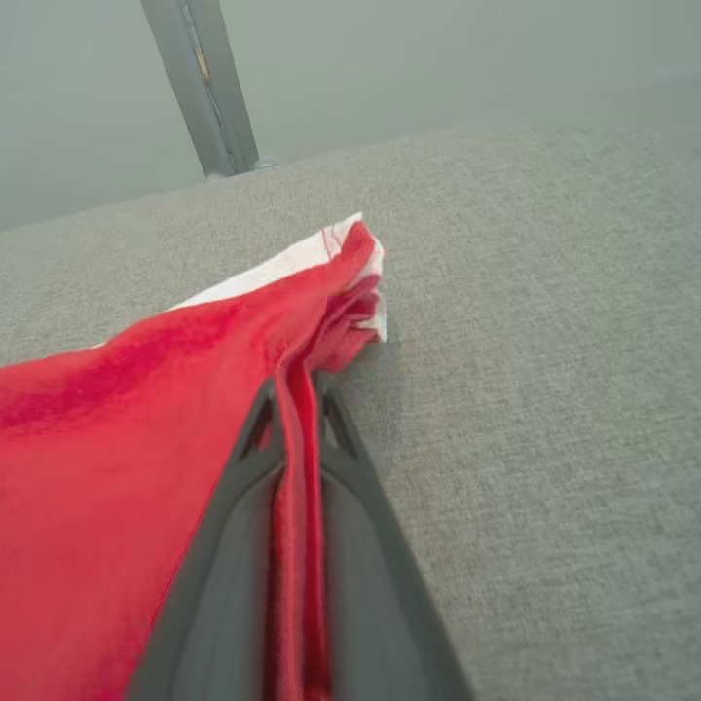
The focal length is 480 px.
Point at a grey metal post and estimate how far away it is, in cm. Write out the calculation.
Position in the image: (213, 132)
Opposite edges: (174, 92), (235, 72)
Apparent size = √((235 − 174)² + (92 − 72)²) = 64 px
True size ≈ 7.3 cm
Depth = focal length × true size / apparent size = 480 × 7.3 / 64 = 54.8 cm
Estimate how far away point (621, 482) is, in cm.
13.0
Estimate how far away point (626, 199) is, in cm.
20.9
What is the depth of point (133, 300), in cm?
23.0
